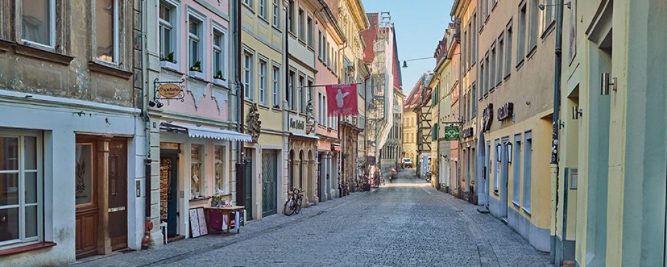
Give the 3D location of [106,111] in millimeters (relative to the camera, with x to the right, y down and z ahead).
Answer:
(-4189, -412, 11266)

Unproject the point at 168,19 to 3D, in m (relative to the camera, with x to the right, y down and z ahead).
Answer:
(-3.80, -2.62, 14.06)

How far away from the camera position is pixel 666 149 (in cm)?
495

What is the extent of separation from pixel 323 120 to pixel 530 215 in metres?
18.9

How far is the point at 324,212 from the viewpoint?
24.1 metres

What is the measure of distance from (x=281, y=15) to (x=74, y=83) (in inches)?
514

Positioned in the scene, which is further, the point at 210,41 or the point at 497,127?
the point at 497,127

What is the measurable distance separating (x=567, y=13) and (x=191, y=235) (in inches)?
382

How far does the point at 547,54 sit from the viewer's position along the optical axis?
12.4m

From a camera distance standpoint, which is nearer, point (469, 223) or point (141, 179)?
point (141, 179)

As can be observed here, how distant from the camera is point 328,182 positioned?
3284cm

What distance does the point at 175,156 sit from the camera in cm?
1464

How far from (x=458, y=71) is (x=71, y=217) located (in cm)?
2992

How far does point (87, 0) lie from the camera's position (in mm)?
10836

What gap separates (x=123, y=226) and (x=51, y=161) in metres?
2.49

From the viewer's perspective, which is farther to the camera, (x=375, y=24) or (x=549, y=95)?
(x=375, y=24)

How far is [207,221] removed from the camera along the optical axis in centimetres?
1557

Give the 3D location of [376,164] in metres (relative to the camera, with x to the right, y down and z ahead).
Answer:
(4.00, 2.89, 56.84)

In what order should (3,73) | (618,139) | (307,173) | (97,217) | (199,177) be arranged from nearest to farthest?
(618,139)
(3,73)
(97,217)
(199,177)
(307,173)

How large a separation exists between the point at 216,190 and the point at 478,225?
26.4 feet

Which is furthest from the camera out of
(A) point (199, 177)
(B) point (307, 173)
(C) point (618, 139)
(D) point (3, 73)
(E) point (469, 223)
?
(B) point (307, 173)

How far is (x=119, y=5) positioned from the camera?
11.8m

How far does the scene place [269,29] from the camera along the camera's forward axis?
21406 millimetres
